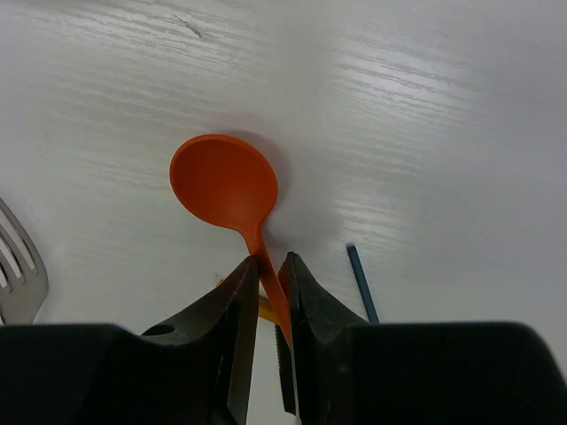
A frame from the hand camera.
Please report the distance between the lens and the spot at pixel column 149, row 93. Give it in centimeters. 13.4
What's the distance to the spot at pixel column 92, row 329 from the camera position? Give it in centimeters. 3.4
What's the range from the camera to the spoon at column 226, row 182? Give it in centimeters. 14.0
If you stretched a string from the spot at pixel column 155, row 284 straight to the spoon at column 226, row 182, how long would it be? Give it in centimeters. 6.9
Guess how far the spot at pixel column 28, row 191 is from the lens. Give it in centimeters. 15.3
Does the spot at pixel column 489, row 311 fall at a range of less than 40 centimeters from the camera? (Y/N) Y
